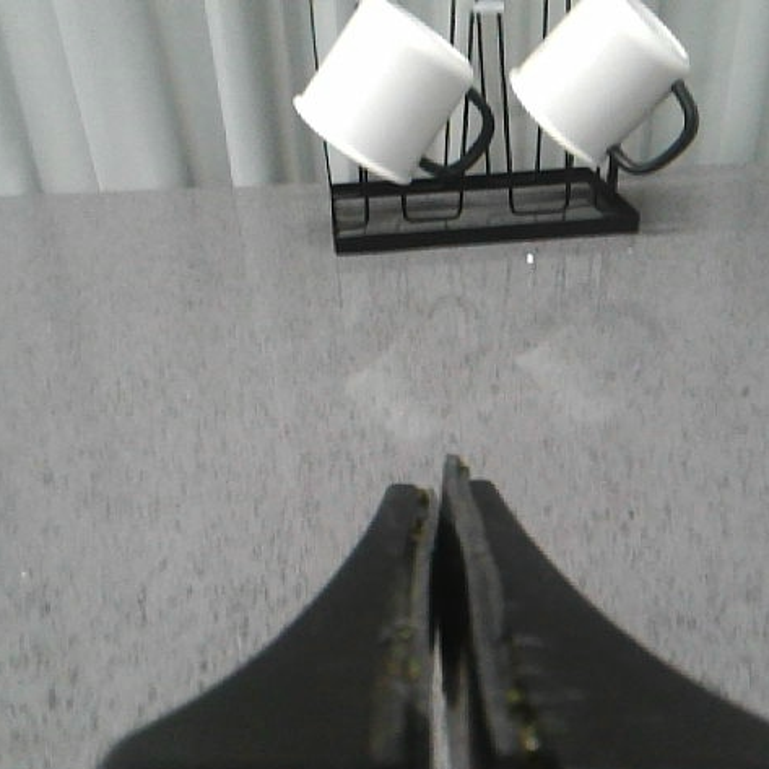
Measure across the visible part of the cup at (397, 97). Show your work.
Physical size ≈ 12.5 cm
Edge pixels: (330, 52), (481, 154)
Apparent size = √((481 − 330)² + (154 − 52)²) = 182 px
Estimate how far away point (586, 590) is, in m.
0.30
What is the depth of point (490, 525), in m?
0.10
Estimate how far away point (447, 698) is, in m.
0.10
